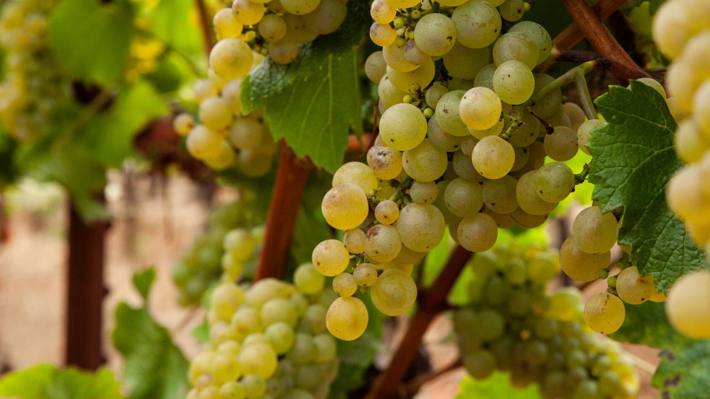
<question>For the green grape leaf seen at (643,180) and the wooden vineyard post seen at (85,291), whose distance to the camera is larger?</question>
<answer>The wooden vineyard post.</answer>
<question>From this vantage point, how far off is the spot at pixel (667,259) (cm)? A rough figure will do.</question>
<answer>About 29 cm.</answer>
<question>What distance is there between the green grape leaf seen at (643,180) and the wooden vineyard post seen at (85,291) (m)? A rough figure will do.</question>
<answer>About 0.74 m.</answer>
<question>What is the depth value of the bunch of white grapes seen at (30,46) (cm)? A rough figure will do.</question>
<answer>About 78 cm.</answer>
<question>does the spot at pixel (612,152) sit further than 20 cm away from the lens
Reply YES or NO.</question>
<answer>YES.</answer>
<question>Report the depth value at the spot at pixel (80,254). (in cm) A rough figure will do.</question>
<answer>About 92 cm.</answer>
